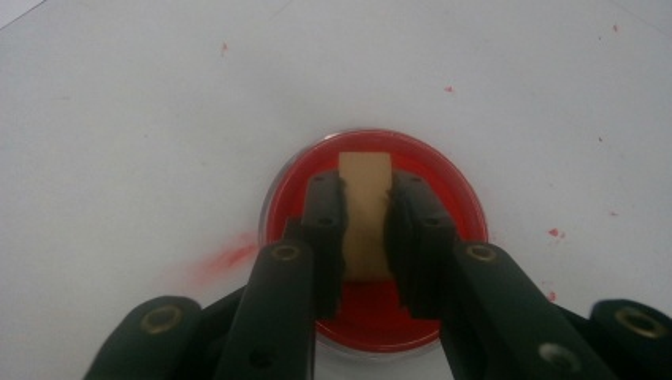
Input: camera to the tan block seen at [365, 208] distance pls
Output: The camera is 99mm from the tan block seen at [365, 208].
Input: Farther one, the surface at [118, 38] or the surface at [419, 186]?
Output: The surface at [118, 38] is further.
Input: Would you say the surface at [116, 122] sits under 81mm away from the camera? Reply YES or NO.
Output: NO.
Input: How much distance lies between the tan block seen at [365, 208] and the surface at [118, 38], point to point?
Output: 130mm
